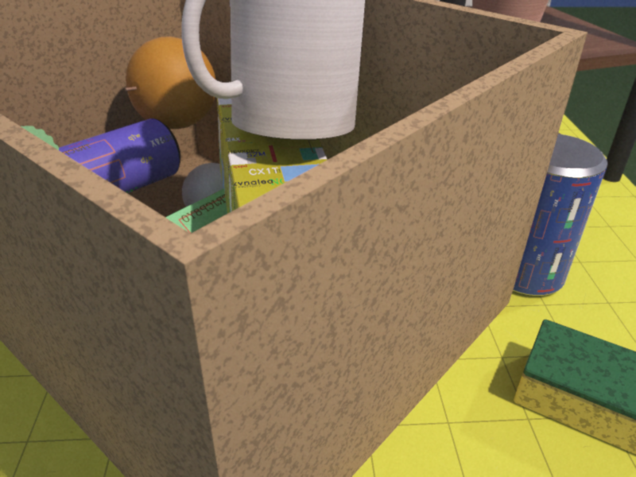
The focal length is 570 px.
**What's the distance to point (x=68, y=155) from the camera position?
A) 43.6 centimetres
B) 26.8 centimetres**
A

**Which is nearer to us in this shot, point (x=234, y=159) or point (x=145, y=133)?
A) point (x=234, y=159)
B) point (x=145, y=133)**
A

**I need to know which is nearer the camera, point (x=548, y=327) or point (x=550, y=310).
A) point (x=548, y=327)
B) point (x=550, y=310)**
A

